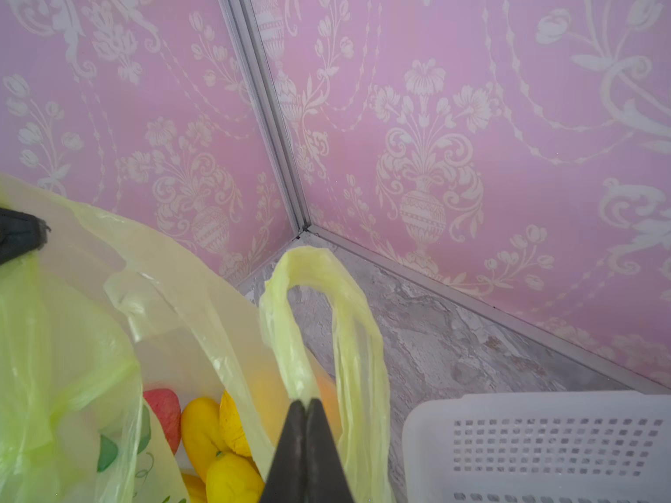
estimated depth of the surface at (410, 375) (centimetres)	43
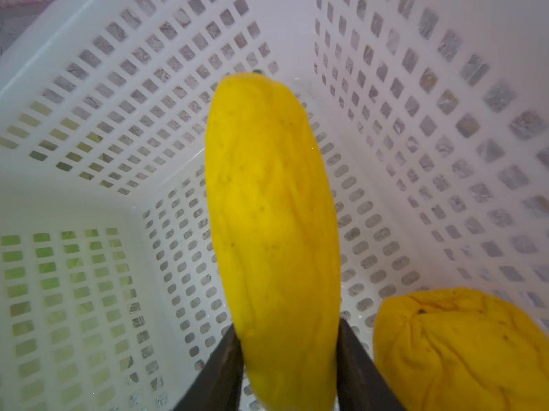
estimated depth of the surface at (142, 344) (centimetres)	18
